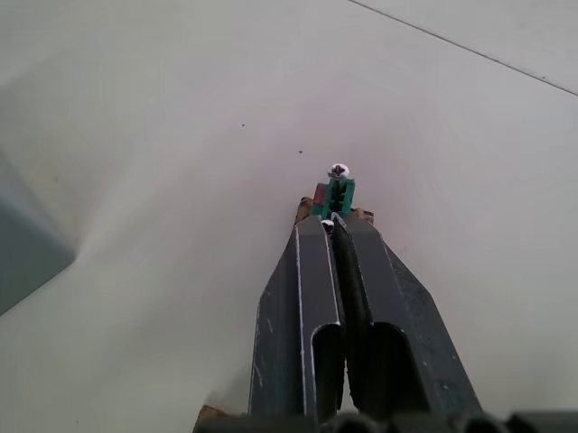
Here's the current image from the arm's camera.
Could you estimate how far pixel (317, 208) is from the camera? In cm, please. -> 12.0 cm
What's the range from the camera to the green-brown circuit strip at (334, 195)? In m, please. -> 0.115 m
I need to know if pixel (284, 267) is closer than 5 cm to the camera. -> no
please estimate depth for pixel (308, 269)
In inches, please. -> 2.7 in
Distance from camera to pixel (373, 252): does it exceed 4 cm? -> yes
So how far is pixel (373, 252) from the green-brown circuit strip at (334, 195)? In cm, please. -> 4.6 cm
